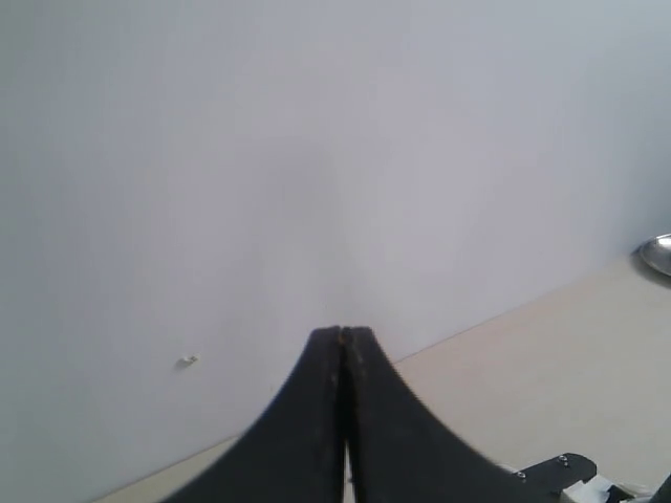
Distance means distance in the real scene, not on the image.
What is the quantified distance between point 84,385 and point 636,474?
56.1 centimetres

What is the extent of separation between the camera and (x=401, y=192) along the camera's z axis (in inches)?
25.38

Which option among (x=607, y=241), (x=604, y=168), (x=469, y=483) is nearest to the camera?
(x=469, y=483)

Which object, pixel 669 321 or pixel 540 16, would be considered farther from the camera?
pixel 669 321

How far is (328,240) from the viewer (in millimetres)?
616

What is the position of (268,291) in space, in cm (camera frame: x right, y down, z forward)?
(-7.6, 7.4, 60.0)

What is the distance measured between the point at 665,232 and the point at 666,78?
11.69 inches

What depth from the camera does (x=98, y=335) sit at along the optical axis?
52.3cm

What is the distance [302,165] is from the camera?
566 millimetres

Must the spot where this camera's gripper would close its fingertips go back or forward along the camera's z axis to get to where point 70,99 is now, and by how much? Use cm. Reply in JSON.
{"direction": "forward", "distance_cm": 32.3}

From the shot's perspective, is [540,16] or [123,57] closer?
[123,57]

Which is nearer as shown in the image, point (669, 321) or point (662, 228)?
point (669, 321)

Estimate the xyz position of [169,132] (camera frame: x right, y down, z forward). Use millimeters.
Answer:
(-155, -90, 489)

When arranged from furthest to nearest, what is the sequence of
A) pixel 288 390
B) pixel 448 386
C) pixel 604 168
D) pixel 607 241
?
pixel 607 241 → pixel 604 168 → pixel 448 386 → pixel 288 390

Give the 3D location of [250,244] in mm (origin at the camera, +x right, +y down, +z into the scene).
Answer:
(-93, 18, 569)

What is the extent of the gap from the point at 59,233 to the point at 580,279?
790 millimetres

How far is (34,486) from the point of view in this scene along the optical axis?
0.54 m

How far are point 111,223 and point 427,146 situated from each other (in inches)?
14.66

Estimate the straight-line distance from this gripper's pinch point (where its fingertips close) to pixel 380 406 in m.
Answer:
0.04

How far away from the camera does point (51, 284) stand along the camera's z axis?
48.7cm

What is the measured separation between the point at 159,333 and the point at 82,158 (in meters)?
0.20

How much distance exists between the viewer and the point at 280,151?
1.801 ft

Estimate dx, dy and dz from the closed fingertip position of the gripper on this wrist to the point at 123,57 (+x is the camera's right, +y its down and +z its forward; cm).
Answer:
(-18.4, -18.0, 33.1)

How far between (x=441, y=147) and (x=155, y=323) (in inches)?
15.64

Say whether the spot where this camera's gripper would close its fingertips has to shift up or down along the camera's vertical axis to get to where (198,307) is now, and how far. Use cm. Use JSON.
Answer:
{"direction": "down", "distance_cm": 5.5}

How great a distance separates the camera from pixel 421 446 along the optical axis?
0.230ft

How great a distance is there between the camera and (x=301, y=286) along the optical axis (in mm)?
618
